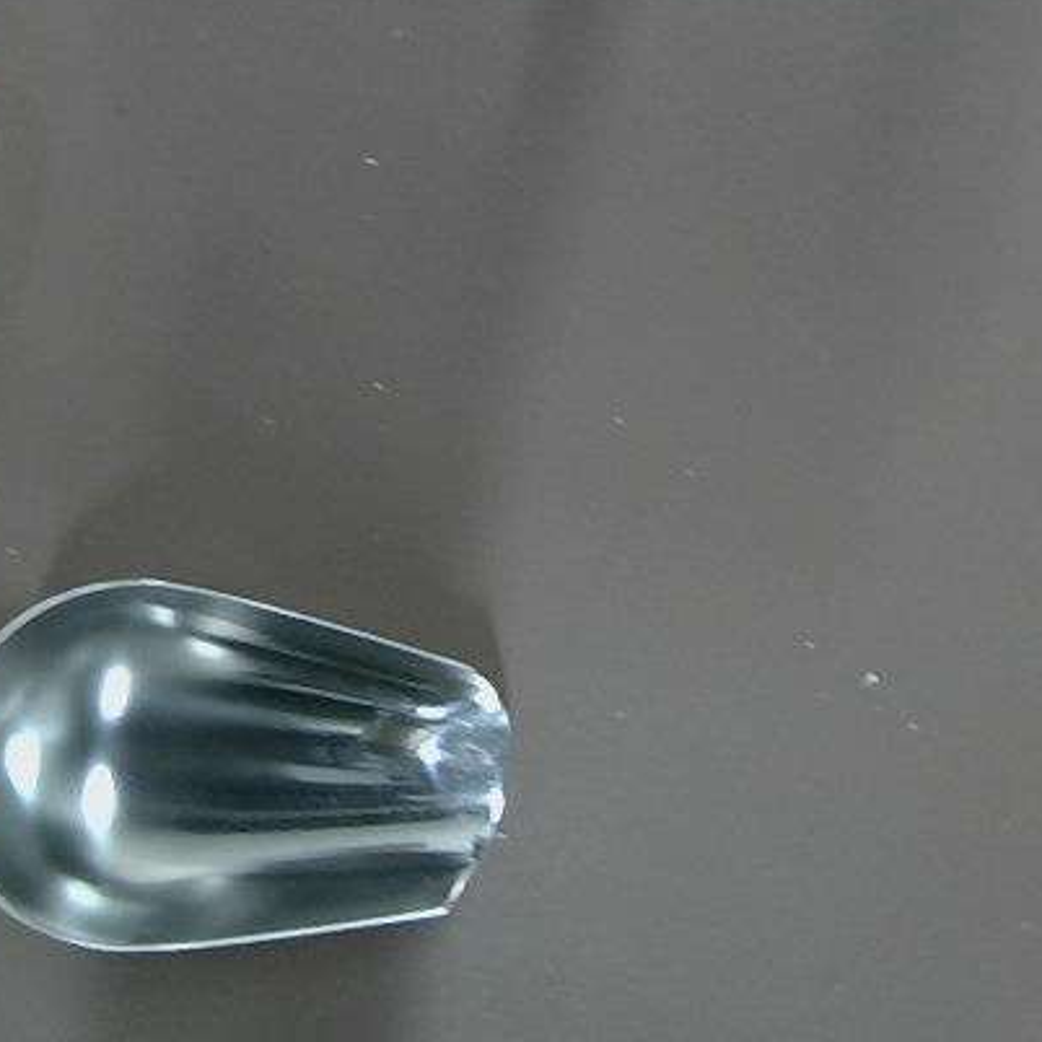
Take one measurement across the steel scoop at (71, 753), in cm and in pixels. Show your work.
Actual span ≈ 9.3 cm
Opposite edges: (71, 592), (71, 942)
Apparent span = 942 - 592 = 350 px
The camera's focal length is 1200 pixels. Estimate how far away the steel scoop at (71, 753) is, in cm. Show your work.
Depth = focal length · actual span / apparent span = 1200 · 9.3 / 350 = 31.9 cm
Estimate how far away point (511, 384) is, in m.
0.34
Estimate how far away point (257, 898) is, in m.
0.33
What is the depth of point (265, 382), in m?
0.35
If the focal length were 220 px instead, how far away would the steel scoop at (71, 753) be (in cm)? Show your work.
Depth = focal length · actual span / apparent span = 220 · 9.3 / 350 = 5.8 cm
